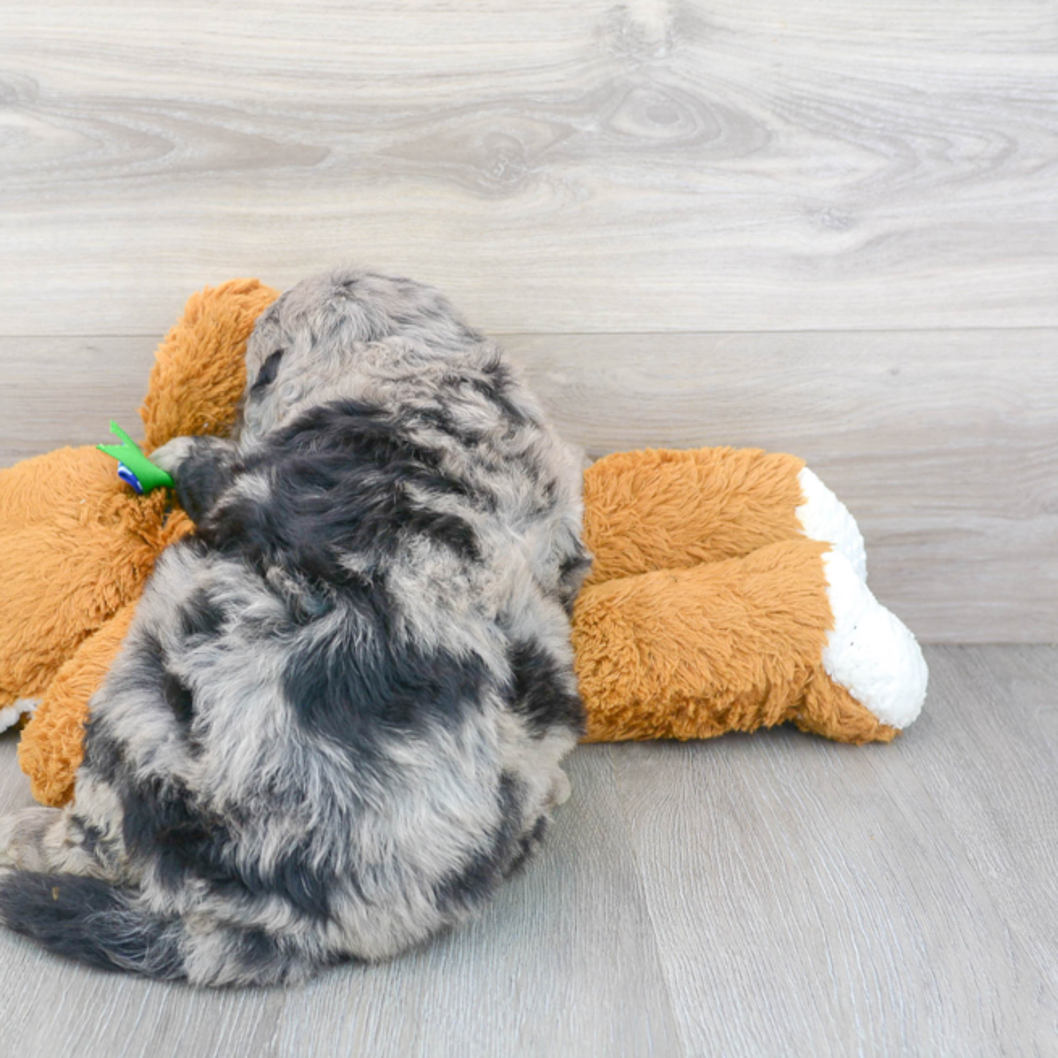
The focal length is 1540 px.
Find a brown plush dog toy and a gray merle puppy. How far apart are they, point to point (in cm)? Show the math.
Brown plush dog toy: pixel (646, 611), depth ≈ 75.1 cm
Gray merle puppy: pixel (322, 667), depth ≈ 60.1 cm
Difference in the image plane ≈ 15.9 cm
Depth difference = 75.1 - 60.1 = 15.0 cm
Total distance = √(difference in the image plane² + depth difference²) = √(15.9² + 15.0²) = 21.9 cm
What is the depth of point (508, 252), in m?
0.805
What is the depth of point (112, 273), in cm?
82.1
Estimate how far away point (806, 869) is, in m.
0.674
